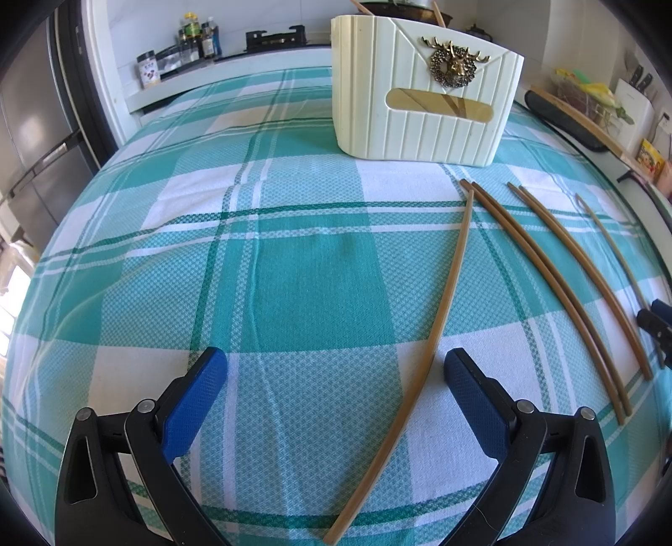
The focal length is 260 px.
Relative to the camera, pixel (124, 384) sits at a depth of 10.0 centimeters.
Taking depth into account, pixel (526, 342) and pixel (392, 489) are 10.5 centimeters apart.
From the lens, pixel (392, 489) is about 7.9 centimeters away.
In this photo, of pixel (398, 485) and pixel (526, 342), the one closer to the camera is pixel (398, 485).
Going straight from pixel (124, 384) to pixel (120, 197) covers 21.1 centimeters.
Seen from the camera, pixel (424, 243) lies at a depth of 15.5 centimeters.
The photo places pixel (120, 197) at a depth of 20.0 centimeters.
